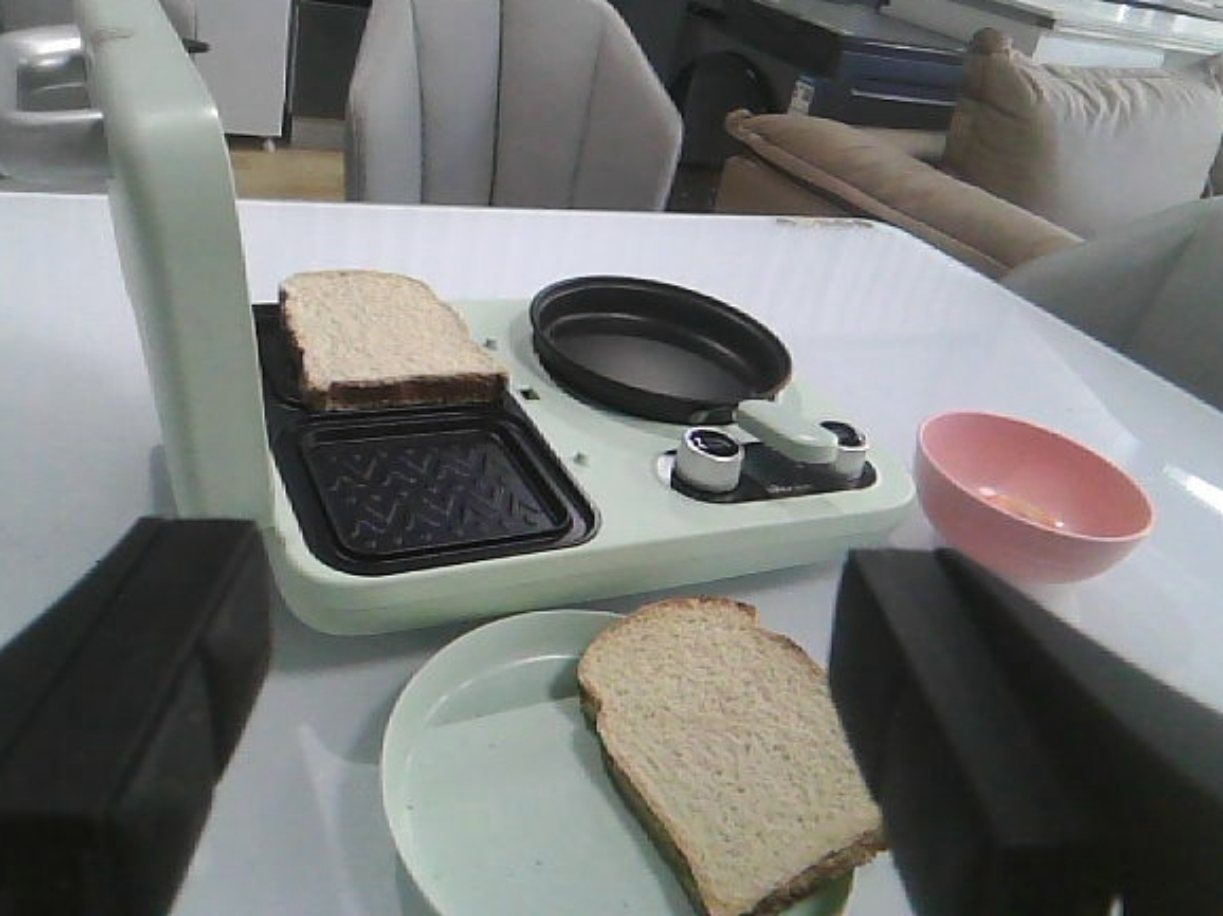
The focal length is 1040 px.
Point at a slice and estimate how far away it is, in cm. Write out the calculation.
Location: (379, 343)
Edge pixels: (290, 342), (468, 334)
Span in pixels = sqrt((468 - 290)**2 + (342 - 334)**2) = 178 px
True span ~ 9.9 cm
Depth = focal length * true span / span in pixels = 1040 * 9.9 / 178 = 57.8 cm
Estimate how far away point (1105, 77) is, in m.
2.099
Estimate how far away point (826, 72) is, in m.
2.125
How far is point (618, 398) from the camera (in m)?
0.574
